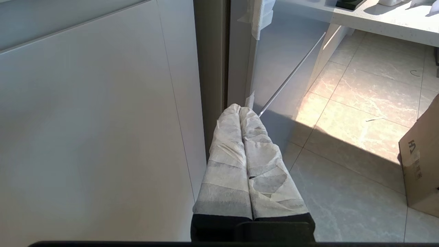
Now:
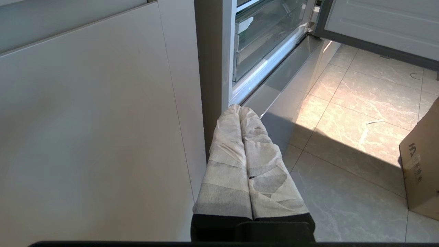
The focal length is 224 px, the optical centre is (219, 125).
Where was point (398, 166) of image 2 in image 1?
[398, 163]
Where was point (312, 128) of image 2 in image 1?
[312, 125]
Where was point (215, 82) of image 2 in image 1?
[214, 79]
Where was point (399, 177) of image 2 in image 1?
[399, 174]
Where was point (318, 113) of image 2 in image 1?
[318, 111]
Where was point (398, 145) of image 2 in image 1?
[398, 142]
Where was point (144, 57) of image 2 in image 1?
[143, 54]
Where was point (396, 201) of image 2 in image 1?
[395, 198]
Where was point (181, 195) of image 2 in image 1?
[181, 192]
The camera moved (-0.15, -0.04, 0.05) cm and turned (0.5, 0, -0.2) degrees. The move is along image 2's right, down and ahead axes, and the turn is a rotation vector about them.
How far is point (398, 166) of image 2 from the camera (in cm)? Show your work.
Match in image 1: (398, 163)
Lens distortion: small
Without the rotation = (398, 163) rotated by (-0.5, 0, 0.2) degrees = (398, 166)
Disparity in x = 398 - 398 = 0 px, too small to triangulate
Depth ≈ 128.6 cm
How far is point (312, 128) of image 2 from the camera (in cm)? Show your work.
Match in image 1: (312, 125)
Lens distortion: small
Without the rotation = (312, 125) rotated by (-0.5, 0, 0.2) degrees = (312, 127)
Disparity in y = 127 - 128 = -1 px, too small to triangulate
Depth ≈ 148.9 cm
